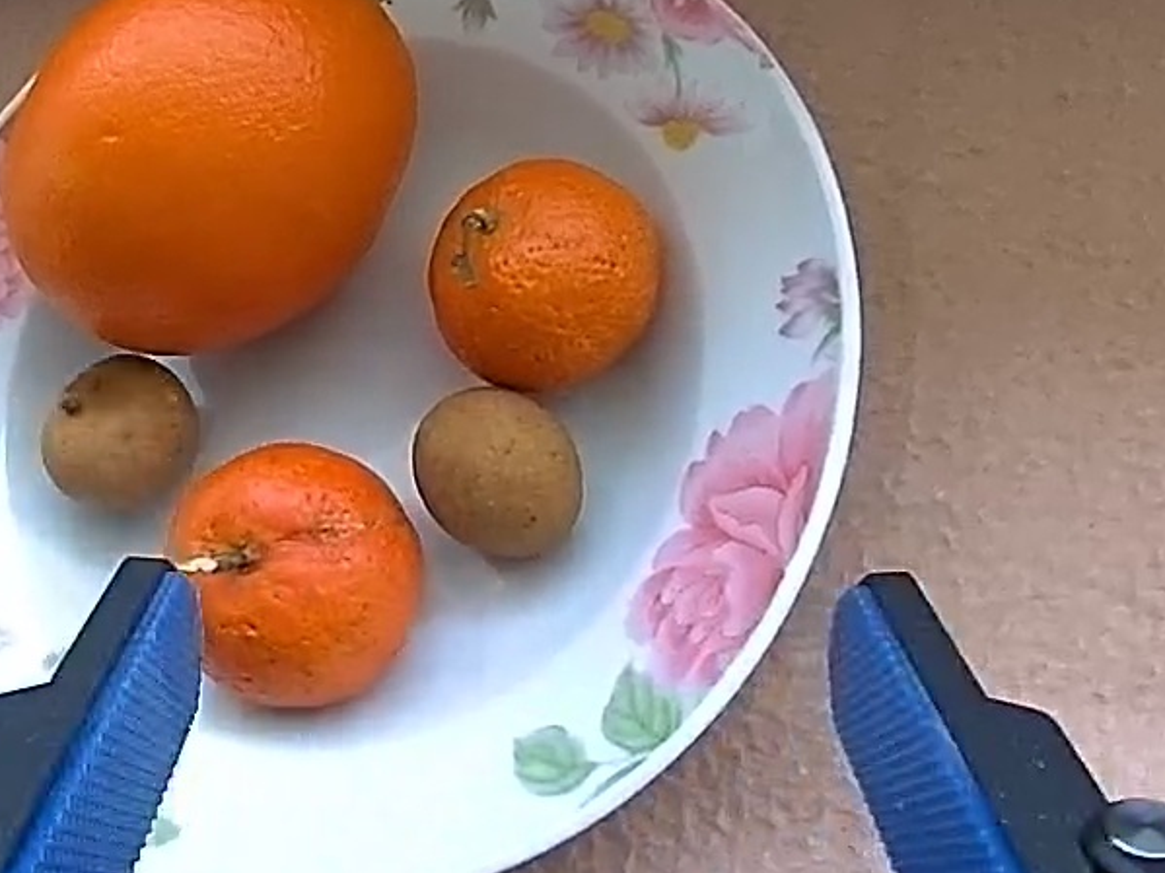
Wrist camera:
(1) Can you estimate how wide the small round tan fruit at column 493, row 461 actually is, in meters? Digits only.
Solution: 0.026
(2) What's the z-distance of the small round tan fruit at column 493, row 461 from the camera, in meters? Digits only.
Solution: 0.179
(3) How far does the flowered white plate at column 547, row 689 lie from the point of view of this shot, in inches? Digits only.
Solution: 6.6
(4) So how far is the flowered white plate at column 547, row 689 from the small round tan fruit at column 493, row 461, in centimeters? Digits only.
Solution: 3.5
